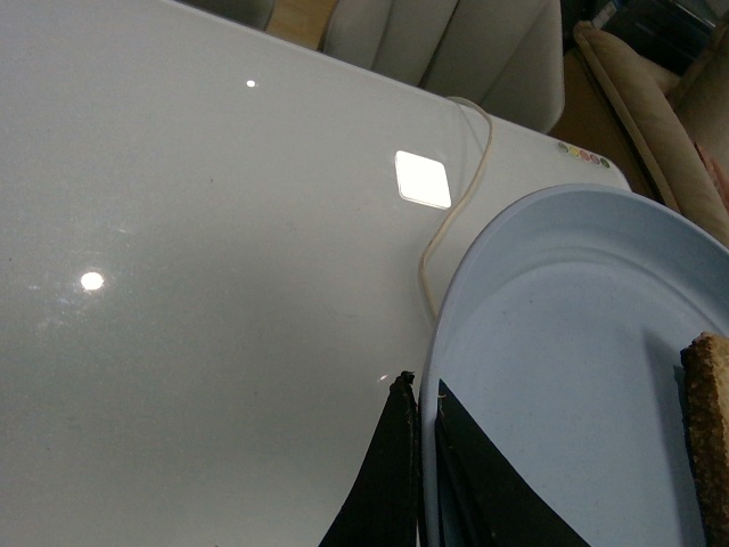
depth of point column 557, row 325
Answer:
143 mm.
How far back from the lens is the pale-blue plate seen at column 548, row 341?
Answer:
139 mm.
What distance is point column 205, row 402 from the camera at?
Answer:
336 mm.
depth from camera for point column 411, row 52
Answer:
786 mm.
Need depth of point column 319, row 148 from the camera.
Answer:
531 mm.
